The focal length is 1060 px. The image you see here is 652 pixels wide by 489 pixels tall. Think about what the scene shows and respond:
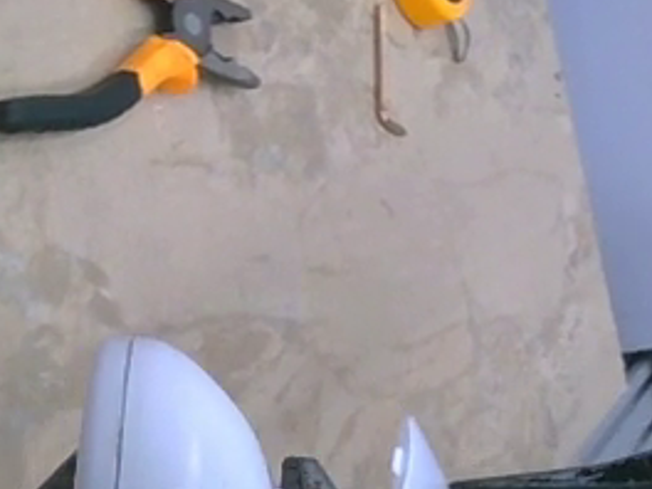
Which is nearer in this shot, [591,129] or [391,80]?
[391,80]

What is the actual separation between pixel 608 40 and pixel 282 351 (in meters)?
0.453

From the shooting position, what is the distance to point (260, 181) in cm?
42.1

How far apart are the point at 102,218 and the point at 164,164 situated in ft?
0.129

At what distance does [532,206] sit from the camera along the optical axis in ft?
2.163

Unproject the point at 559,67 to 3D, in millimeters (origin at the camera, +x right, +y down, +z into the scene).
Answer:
(156, -118, 736)

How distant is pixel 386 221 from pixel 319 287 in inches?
2.82

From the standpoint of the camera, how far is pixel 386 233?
50.1 centimetres

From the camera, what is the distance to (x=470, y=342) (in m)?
0.561

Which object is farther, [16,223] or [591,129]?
[591,129]

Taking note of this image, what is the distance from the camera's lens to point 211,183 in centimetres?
39.4

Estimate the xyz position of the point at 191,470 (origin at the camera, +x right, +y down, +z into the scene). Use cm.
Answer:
(-1.2, 2.0, 9.3)

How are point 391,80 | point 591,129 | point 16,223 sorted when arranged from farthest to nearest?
point 591,129
point 391,80
point 16,223

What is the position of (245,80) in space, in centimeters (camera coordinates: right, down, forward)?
(-3.1, -6.2, 40.5)

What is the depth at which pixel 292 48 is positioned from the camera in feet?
1.492

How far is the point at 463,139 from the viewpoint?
58.8cm

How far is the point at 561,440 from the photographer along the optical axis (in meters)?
0.649

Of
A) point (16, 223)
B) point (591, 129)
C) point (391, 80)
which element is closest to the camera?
point (16, 223)

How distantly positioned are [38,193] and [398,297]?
22.1 cm

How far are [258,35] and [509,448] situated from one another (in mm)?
277

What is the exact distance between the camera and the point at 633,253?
2.617 ft

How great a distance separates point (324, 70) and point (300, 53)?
0.020m
